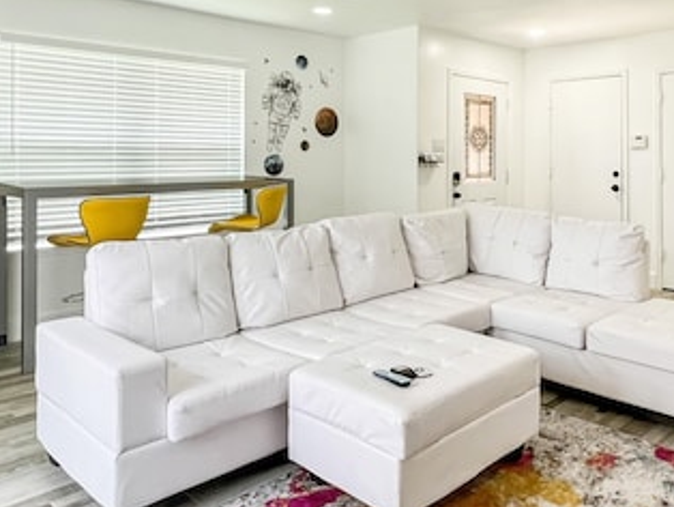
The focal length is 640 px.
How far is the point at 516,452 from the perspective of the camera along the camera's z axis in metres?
2.60

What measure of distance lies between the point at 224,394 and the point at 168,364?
30cm

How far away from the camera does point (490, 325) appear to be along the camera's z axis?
3.57m

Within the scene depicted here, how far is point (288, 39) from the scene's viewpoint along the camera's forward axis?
241 inches

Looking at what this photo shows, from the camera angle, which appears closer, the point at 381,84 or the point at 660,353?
the point at 660,353

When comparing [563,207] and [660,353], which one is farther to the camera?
[563,207]

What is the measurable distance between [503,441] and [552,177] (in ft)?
16.0

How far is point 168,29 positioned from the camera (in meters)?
5.46

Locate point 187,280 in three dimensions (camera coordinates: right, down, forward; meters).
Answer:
(-0.65, 0.13, 3.06)

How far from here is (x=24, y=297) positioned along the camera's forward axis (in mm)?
4234

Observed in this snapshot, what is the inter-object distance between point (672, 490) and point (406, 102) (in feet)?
14.3

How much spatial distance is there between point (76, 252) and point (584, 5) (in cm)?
428

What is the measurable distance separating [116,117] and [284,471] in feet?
11.6

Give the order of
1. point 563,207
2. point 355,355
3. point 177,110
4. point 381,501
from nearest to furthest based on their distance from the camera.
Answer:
1. point 381,501
2. point 355,355
3. point 177,110
4. point 563,207

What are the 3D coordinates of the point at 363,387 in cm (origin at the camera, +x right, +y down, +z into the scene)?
(11, 48, 226)

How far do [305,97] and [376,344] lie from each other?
13.1 feet

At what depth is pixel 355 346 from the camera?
279 cm

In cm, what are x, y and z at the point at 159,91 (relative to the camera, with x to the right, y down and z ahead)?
(-136, -128, 550)

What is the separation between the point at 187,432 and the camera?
91.9 inches

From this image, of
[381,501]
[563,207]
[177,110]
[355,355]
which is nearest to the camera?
[381,501]

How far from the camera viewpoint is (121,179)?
17.5 ft

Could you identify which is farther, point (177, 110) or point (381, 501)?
point (177, 110)

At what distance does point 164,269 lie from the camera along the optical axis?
302cm
